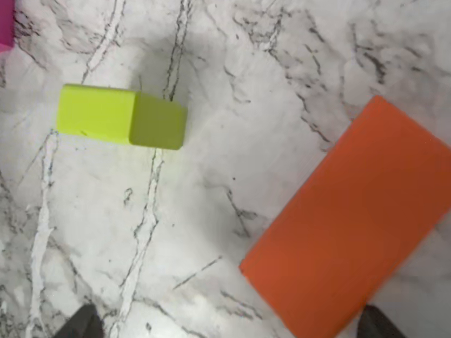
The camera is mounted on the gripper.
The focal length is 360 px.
Input: How long is the orange block?
Output: At its longest, the orange block measures roughly 59 mm.
Input: Range to the orange block?
Output: In this image, the depth of the orange block is roughly 90 mm.
